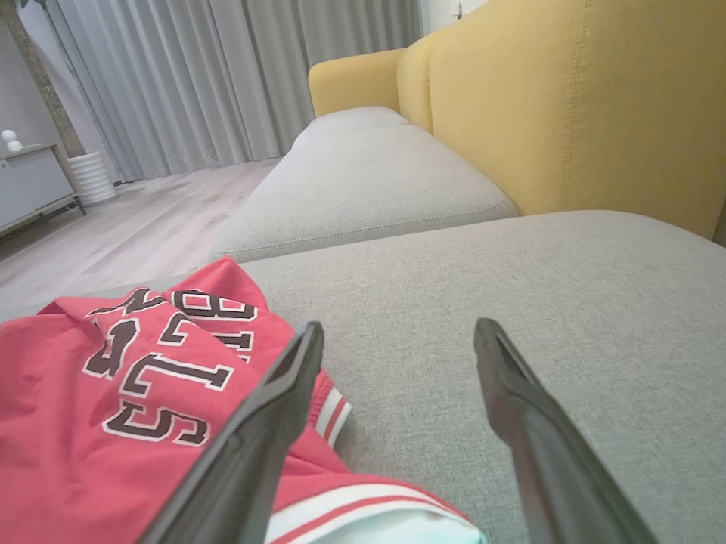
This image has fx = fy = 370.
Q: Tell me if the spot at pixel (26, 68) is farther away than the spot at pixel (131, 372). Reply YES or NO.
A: YES
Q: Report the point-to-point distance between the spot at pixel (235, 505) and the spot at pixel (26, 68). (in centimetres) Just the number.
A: 391.5
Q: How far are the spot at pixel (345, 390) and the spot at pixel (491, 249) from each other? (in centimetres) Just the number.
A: 22.7
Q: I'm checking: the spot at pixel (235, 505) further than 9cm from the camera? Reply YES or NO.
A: NO
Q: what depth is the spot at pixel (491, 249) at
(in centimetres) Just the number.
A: 37.7
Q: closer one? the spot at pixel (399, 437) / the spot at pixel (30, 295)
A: spot at pixel (399, 437)
